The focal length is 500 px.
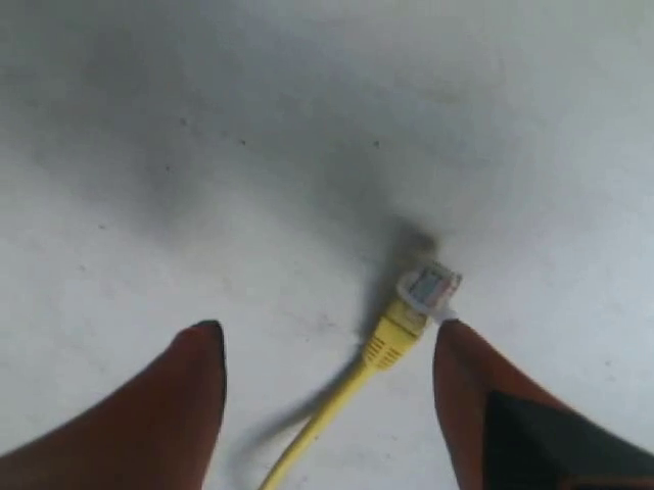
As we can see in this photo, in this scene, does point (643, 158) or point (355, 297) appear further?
point (355, 297)

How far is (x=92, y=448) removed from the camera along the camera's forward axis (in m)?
0.067

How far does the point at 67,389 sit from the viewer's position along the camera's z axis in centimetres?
19.2

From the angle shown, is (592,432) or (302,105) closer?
(592,432)

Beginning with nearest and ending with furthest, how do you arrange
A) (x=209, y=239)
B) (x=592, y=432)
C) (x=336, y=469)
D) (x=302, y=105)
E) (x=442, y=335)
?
1. (x=592, y=432)
2. (x=442, y=335)
3. (x=302, y=105)
4. (x=209, y=239)
5. (x=336, y=469)

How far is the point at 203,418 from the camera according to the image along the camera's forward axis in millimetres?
102

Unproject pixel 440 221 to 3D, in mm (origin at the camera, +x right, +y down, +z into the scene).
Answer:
(31, 0, 135)

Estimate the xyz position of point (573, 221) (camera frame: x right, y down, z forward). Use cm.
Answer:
(6.2, 0.0, 12.7)

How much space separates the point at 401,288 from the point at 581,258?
47 millimetres

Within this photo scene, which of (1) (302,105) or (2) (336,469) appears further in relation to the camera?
(2) (336,469)

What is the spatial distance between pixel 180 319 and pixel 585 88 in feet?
0.442

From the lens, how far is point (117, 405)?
8.0cm

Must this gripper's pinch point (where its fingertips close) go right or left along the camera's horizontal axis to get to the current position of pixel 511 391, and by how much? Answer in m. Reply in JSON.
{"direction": "right", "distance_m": 0.030}

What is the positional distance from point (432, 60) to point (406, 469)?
0.129m

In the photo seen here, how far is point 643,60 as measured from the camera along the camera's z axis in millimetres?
112

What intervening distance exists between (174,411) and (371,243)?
0.241 ft

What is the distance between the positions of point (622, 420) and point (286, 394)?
0.328ft

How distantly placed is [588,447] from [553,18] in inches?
3.51

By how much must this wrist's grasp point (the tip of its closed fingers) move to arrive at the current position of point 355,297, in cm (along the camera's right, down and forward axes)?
(0.7, -0.9, 3.0)

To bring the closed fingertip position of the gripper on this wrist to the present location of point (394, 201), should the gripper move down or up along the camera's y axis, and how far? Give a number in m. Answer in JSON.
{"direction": "up", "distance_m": 0.038}

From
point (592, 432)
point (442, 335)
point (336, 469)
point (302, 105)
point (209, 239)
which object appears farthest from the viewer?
point (336, 469)

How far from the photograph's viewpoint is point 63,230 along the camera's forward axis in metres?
0.166

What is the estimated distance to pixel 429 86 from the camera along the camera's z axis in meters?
0.124

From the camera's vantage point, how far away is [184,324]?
168 mm

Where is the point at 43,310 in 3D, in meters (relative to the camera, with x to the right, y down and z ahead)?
(-0.100, 0.031, 0.180)

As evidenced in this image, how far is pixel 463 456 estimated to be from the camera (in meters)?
0.099

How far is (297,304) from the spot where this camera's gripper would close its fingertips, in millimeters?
38
